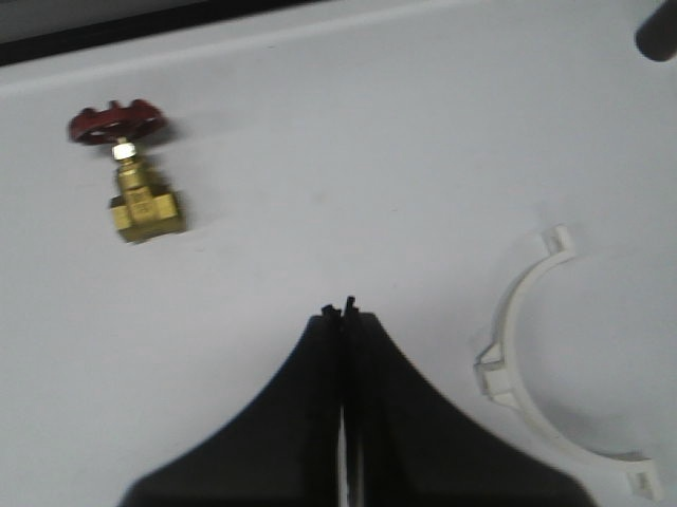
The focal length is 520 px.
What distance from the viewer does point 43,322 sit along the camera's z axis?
29.1cm

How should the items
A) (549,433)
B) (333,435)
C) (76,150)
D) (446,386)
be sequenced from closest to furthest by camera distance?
(333,435) < (549,433) < (446,386) < (76,150)

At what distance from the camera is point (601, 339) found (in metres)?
0.305

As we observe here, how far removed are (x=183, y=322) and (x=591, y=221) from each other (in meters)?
0.254

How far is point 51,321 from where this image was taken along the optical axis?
29.1cm

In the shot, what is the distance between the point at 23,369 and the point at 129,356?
0.182 ft

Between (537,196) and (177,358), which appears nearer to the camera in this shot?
(177,358)

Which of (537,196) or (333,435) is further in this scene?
(537,196)

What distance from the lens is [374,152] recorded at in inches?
12.99

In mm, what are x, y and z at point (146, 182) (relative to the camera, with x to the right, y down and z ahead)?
(-107, -27, 289)

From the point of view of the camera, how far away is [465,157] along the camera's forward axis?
0.332m

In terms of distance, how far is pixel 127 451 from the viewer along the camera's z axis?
276 millimetres

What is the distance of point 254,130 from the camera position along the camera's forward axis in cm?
32.8

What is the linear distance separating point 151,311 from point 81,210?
7.4 centimetres

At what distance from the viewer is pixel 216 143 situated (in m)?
0.324

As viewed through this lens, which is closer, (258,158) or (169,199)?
(169,199)

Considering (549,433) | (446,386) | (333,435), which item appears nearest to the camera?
(333,435)

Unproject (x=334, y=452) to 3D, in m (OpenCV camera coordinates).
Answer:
(-0.001, 0.032, 0.076)

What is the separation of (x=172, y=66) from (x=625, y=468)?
349mm

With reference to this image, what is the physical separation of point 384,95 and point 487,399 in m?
0.197

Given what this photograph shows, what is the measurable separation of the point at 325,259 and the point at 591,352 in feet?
0.537

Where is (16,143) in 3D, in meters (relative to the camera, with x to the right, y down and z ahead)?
(-0.195, -0.053, 0.316)

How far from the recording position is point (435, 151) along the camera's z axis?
0.332 m
